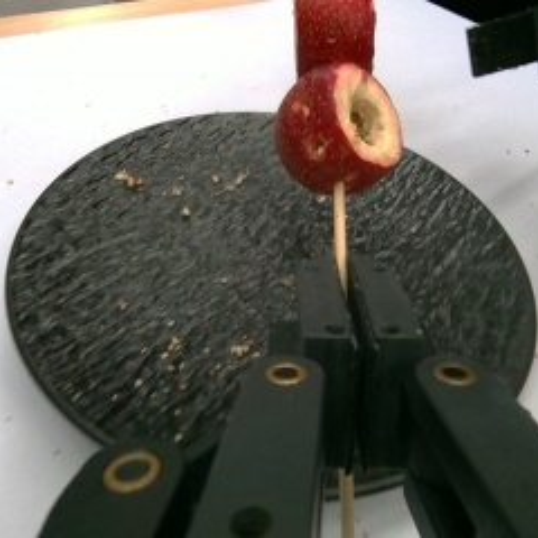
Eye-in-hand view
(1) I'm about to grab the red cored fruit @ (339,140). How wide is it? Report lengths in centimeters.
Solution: roughly 3 cm
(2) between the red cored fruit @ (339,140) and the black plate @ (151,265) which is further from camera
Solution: It's the black plate.
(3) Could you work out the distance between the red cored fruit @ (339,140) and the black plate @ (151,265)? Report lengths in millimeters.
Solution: 124 mm
